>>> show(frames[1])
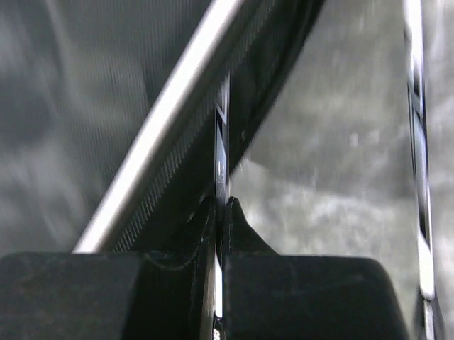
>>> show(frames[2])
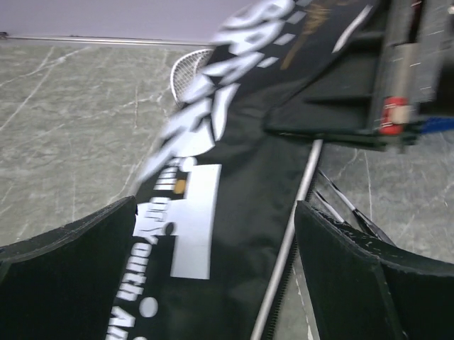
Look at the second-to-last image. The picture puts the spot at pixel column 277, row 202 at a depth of 7.2 inches.
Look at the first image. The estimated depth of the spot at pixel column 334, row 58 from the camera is 5.6 inches.
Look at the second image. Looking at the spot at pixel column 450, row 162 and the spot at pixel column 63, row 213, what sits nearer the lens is the spot at pixel column 63, row 213.
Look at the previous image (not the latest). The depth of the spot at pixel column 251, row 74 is 5.7 inches.
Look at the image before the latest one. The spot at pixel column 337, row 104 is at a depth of 5.9 inches.
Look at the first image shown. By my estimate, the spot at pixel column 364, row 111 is 5.8 inches from the camera.
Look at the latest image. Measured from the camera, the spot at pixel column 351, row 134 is 6.5 inches away.
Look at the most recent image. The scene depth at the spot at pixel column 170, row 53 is 24.0 inches.
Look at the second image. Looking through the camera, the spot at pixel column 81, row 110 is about 19.6 inches away.
